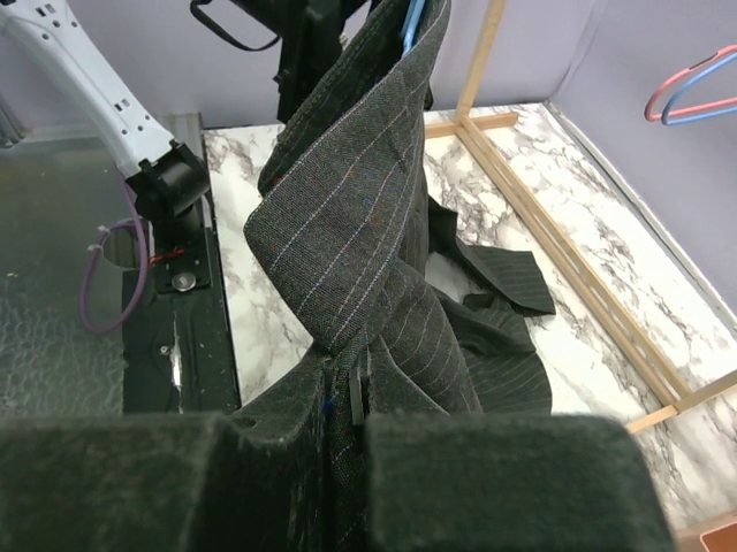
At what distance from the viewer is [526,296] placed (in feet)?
2.138

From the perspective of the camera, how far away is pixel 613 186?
84.2cm

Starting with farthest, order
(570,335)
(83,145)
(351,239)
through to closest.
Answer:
(83,145) > (570,335) > (351,239)

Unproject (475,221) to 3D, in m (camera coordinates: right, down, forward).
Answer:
(0.171, -0.093, 0.746)

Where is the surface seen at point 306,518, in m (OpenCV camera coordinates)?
(-0.009, 0.033, 0.062)

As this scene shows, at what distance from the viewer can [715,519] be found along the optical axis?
1.611 feet

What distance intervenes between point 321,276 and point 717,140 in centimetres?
82.1

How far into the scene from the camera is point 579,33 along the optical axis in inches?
35.25

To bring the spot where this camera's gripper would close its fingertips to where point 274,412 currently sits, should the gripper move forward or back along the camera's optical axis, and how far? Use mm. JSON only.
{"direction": "back", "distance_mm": 71}

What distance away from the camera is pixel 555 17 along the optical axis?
2.807 ft

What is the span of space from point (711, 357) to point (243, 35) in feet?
2.836

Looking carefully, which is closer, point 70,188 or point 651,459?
point 651,459

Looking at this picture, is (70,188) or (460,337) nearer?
(460,337)

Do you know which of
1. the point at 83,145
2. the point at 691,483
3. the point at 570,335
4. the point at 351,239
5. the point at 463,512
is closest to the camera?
the point at 463,512

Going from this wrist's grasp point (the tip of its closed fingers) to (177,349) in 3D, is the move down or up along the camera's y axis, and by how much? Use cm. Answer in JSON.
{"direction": "down", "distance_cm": 6.9}

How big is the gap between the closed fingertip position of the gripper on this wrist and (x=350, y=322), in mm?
35

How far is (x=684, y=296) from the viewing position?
704mm

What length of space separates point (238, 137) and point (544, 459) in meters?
0.859

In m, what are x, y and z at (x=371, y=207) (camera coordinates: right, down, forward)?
(0.000, -0.019, 0.122)

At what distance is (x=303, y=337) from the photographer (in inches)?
23.14

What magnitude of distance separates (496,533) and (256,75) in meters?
0.873

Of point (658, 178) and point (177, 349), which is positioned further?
point (658, 178)

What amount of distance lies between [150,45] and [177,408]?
22.19 inches

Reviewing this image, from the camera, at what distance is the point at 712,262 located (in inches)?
28.64

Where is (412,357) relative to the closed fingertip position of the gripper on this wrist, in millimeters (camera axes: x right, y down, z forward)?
(22, 11, 17)

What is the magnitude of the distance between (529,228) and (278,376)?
1.535 feet

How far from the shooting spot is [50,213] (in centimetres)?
65.6
